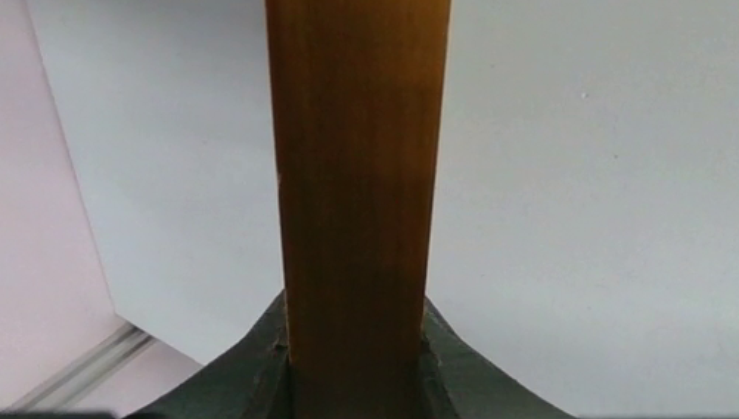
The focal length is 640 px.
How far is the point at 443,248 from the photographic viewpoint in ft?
1.463

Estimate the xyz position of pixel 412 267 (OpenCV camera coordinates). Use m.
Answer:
(0.006, 0.008, 0.087)

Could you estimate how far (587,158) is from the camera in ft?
1.159

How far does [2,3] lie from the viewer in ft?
1.908

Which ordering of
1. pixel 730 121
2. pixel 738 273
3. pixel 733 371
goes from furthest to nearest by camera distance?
pixel 733 371 > pixel 738 273 > pixel 730 121

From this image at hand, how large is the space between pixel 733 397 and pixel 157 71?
1.581 ft

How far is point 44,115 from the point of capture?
651mm

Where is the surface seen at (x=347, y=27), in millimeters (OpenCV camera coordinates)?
(-2, -20, 69)

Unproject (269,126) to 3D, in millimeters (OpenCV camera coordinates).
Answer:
(-77, -64, 487)

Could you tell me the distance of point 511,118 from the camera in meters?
0.369

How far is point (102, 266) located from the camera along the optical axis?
76.8 cm

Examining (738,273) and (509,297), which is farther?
(509,297)

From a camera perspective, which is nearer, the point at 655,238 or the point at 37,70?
the point at 655,238

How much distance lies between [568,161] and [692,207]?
6.8 cm

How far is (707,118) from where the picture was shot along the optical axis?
308mm

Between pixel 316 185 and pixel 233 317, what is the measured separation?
1.956ft

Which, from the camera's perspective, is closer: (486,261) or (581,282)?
(581,282)

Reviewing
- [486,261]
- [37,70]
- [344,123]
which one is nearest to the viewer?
[344,123]

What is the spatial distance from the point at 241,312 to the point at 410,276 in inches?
22.56

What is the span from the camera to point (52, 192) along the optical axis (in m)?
0.683

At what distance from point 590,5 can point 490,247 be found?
0.551 ft

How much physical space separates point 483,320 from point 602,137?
170 mm

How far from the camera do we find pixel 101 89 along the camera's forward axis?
59.2cm
